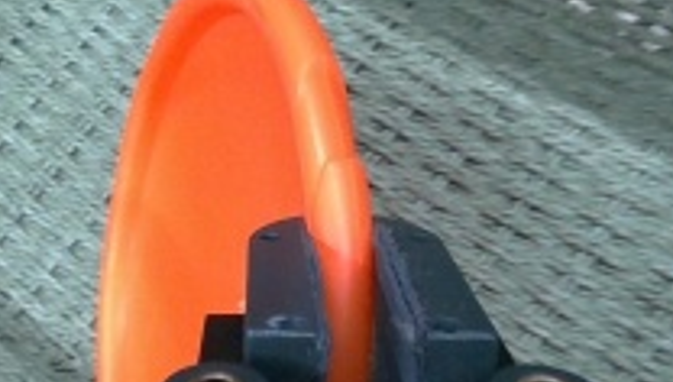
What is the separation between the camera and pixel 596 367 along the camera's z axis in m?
0.217

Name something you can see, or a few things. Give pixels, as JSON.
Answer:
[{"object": "orange plate", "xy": [215, 224]}]

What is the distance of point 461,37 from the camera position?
26.4 cm

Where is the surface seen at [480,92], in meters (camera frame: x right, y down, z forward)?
(0.050, -0.034, 0.255)

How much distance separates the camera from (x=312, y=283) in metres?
0.084

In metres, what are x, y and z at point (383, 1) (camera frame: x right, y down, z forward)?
(0.017, -0.071, 0.273)

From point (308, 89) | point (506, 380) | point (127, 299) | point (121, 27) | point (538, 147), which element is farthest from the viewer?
point (121, 27)

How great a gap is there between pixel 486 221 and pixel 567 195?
27 millimetres

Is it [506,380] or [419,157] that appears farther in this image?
[419,157]

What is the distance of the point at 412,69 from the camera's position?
0.261m

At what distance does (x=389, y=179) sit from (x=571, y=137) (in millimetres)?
61

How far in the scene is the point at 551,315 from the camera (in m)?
0.224

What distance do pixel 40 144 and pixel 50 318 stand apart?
0.070m

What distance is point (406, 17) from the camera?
0.269m

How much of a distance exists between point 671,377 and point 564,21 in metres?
0.125

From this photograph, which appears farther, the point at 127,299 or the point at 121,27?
the point at 121,27

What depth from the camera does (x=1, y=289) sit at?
0.243 meters

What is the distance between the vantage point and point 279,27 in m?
0.118
